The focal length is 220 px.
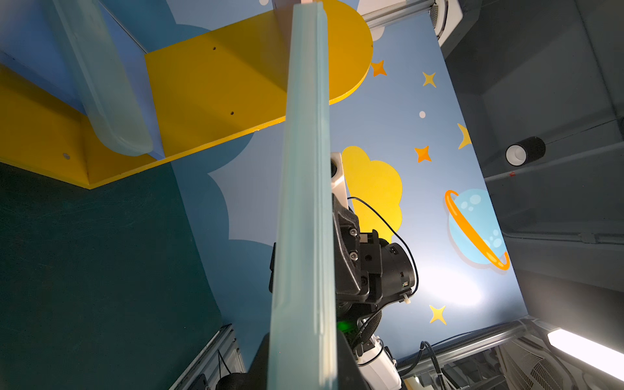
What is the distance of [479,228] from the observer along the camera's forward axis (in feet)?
2.39

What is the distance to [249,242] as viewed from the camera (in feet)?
2.38

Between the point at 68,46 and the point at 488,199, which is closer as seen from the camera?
the point at 68,46

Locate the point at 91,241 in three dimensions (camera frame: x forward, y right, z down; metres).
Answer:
(0.349, -0.347, 0.043)

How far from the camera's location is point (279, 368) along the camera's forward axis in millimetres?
68

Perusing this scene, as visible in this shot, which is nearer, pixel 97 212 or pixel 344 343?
pixel 344 343

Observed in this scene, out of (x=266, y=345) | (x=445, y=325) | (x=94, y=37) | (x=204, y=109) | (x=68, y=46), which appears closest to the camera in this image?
(x=266, y=345)

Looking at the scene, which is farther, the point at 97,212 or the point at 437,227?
the point at 437,227

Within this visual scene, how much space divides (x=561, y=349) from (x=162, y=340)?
3.215 feet

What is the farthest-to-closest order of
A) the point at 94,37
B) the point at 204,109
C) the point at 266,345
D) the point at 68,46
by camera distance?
1. the point at 204,109
2. the point at 94,37
3. the point at 68,46
4. the point at 266,345

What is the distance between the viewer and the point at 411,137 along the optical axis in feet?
2.40

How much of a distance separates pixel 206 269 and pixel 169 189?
0.831ft

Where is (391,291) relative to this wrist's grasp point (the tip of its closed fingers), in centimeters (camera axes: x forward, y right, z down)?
(14.8, 9.4, 3.2)

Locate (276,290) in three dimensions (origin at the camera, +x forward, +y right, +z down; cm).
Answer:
(7.7, -1.1, 2.6)

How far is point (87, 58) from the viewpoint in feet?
0.78

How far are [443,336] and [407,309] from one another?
15.0 cm

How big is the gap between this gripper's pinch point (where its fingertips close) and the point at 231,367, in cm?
68.6

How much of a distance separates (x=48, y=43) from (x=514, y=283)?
1.14 metres

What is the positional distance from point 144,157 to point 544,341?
1098 millimetres

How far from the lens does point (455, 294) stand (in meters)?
0.73

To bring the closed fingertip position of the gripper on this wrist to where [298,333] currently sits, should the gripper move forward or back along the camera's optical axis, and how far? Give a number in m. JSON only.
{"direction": "back", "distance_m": 0.024}

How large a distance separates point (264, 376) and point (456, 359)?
894 millimetres

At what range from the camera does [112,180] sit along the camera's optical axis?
0.37 meters

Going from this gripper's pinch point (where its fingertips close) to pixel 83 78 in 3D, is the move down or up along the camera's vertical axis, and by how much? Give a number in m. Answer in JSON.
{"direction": "up", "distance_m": 0.184}

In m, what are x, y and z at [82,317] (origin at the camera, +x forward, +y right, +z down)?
(0.305, -0.317, 0.137)

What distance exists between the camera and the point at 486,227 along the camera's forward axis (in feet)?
2.39

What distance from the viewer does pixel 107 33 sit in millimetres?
280
